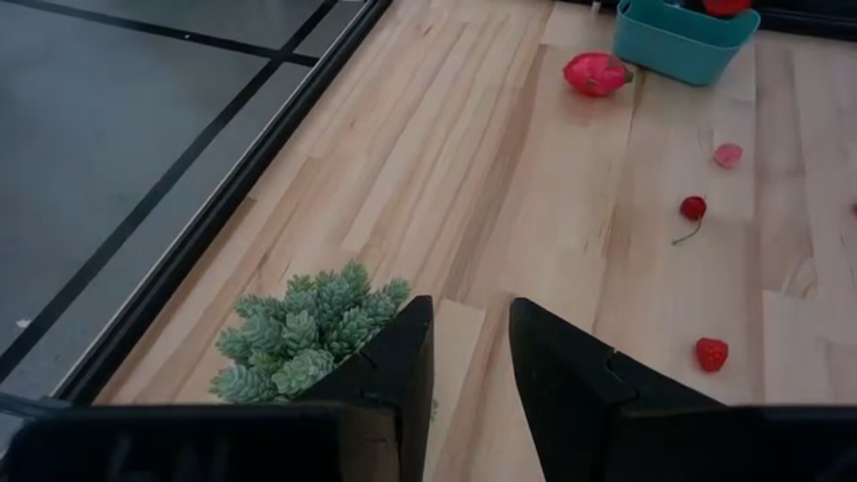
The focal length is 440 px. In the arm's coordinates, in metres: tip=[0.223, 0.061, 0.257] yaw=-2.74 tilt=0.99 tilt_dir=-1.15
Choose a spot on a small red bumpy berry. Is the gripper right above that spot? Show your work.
Small red bumpy berry: pixel (713, 348)
Where the gripper would land: below the image
Offset right in the image: about 0.211 m
Offset up in the image: about 0.094 m
Image right, in the arm's axes = (cos(yaw), sin(yaw)) = (cos(-2.74), sin(-2.74)) = (-0.920, -0.391)
Image up, in the arm's axes = (-sin(yaw), cos(yaw)) = (0.391, -0.920)
Move = offset right * image right + offset up * image up = 0.211 * (-0.920, -0.391) + 0.094 * (0.391, -0.920) = (-0.157, -0.169) m
New position = tip + move = (0.223, 0.061) + (-0.157, -0.169) = (0.066, -0.108) m
Length of the move = sqrt((-0.157)^2 + (-0.169)^2) = 0.231 m
Lined up (within 0.02 m)? 0.231 >= 0.02, so no
